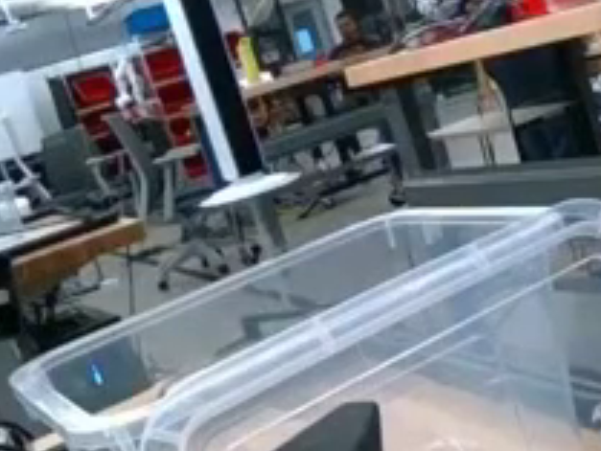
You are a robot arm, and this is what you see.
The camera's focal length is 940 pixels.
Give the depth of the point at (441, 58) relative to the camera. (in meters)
The depth is 1.707 m.
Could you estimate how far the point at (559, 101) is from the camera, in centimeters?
It's 215.5 cm away.
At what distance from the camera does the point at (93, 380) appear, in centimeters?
Close to 53.3 cm.
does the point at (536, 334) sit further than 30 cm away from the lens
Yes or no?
Yes.
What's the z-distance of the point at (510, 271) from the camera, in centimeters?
It's 40.6 cm away.
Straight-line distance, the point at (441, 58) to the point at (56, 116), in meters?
Roughly 3.266 m in a straight line.
